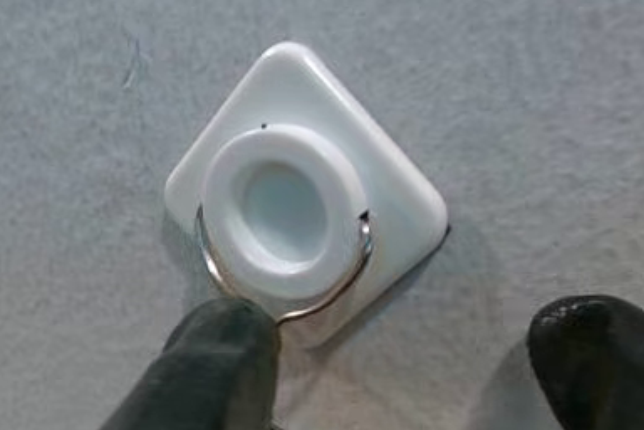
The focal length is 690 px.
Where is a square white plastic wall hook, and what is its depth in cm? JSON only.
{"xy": [285, 172], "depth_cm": 10.9}
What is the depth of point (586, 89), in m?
0.094
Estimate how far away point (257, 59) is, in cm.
11.0
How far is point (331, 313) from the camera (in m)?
0.120
